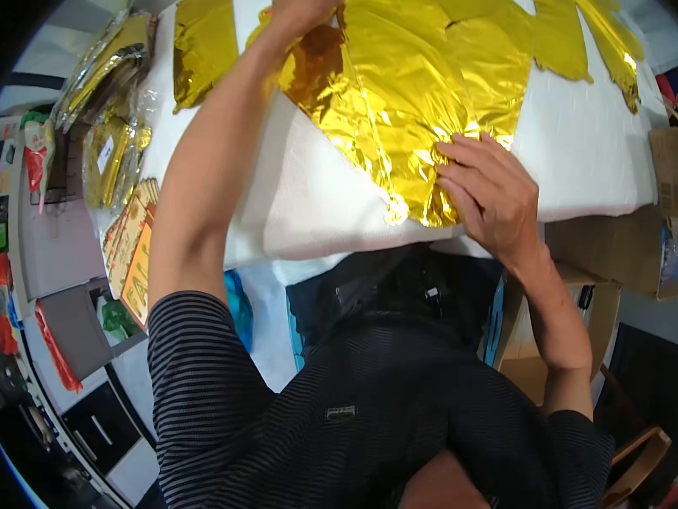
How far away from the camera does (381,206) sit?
270mm

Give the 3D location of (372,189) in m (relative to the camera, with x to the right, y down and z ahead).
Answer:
(0.035, -0.069, 0.267)

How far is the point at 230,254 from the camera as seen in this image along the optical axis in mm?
312

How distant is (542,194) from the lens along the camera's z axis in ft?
0.773

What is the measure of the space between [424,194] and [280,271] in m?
0.342

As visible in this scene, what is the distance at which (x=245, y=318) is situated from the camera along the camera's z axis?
0.977 metres

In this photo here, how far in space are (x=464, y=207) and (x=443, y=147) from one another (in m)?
0.068

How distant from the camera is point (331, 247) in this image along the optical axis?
0.298 m

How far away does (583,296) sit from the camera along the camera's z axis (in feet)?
2.025

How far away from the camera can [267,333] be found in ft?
3.328

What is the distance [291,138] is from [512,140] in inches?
9.93

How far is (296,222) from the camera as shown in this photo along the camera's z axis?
0.289m

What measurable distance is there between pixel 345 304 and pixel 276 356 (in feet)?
2.392

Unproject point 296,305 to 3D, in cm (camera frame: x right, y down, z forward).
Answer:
(-9.0, 10.5, 53.5)

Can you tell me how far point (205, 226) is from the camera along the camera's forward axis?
0.640 feet

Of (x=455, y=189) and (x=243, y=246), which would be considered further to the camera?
(x=243, y=246)

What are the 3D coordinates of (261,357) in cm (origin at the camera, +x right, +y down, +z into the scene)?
(-34.3, 44.1, 103.7)

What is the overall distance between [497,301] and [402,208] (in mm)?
469

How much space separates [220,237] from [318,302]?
0.940ft
